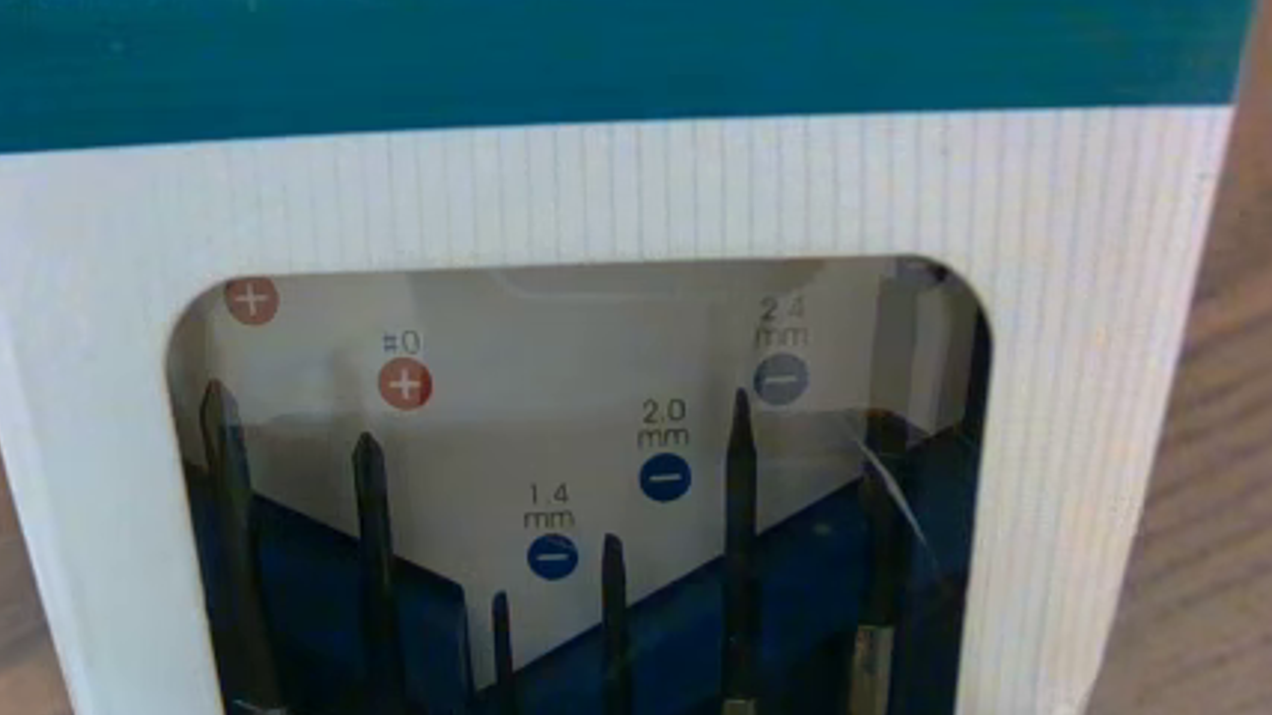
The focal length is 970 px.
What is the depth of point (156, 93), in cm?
5.4
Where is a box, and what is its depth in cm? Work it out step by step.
Position in the image: (576, 311)
Edge pixels: (16, 499), (1139, 499)
Size in the image = 1139 - 16 = 1123 px
Real size ≈ 7.2 cm
Distance = focal length * real size / size in the image = 970 * 7.2 / 1123 = 6.2 cm
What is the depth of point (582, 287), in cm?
6.5
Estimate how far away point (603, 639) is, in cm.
7.0
